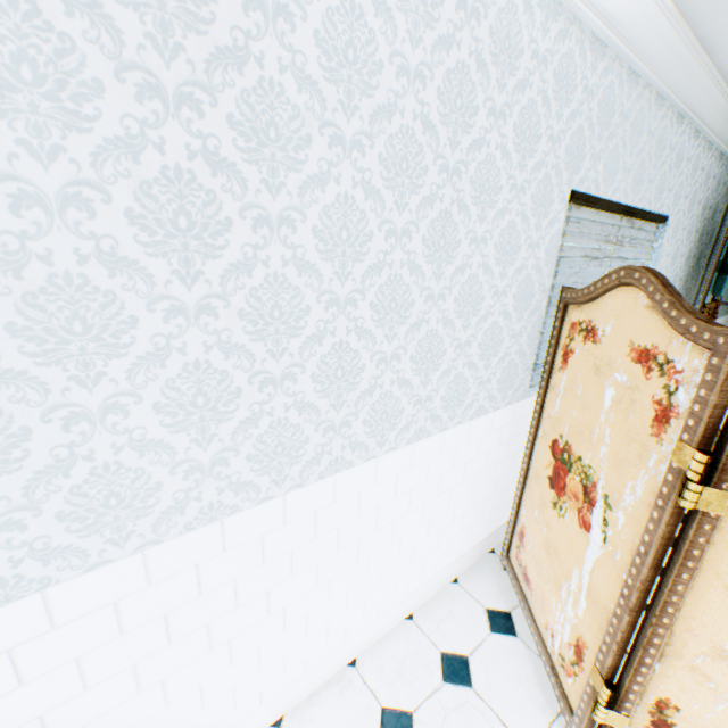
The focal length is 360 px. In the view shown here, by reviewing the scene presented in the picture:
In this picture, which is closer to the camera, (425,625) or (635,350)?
(635,350)

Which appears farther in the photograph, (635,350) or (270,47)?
(635,350)

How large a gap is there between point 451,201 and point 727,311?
7.38 m

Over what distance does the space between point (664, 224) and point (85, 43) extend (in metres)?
3.80

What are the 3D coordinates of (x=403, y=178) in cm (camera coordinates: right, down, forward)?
(13, -62, 122)

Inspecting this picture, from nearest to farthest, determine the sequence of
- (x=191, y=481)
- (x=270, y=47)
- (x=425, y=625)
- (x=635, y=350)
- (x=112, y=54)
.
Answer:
(x=112, y=54) → (x=270, y=47) → (x=191, y=481) → (x=635, y=350) → (x=425, y=625)

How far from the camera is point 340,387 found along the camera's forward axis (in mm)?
1311

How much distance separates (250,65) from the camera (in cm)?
85

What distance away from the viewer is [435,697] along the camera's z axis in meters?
1.74

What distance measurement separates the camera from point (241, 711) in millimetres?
1480

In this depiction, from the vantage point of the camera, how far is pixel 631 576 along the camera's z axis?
1.30 metres

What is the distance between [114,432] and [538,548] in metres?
2.12

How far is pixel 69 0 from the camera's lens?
65 cm

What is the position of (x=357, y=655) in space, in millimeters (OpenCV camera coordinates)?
(-33, 1517, 1893)

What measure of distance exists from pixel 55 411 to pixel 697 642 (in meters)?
2.04

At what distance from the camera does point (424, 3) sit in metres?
1.08

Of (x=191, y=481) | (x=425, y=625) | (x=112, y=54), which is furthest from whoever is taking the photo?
(x=425, y=625)

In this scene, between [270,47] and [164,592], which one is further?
[164,592]

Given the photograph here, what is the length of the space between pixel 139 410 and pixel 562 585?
199 centimetres

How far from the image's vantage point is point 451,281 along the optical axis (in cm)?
152

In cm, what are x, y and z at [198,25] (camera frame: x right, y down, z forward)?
(-35, -72, 77)

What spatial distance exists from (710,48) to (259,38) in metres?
2.79

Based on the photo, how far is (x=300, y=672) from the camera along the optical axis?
1.65 meters
